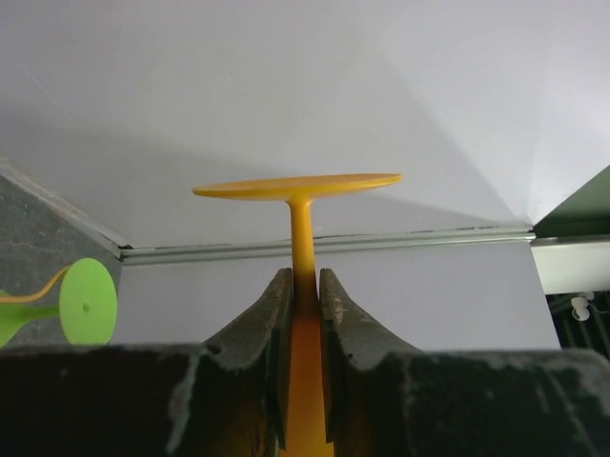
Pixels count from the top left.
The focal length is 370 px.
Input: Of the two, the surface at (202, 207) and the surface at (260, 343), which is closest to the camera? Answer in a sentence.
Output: The surface at (260, 343) is in front.
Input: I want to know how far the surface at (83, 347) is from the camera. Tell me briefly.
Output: Close to 34 mm.
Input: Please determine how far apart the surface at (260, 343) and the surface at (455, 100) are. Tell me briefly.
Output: Around 455 mm.
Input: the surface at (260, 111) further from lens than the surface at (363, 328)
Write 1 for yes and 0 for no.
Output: 1
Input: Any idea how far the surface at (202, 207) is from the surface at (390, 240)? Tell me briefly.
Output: About 420 mm apart.
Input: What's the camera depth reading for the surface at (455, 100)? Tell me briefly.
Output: Around 451 mm.
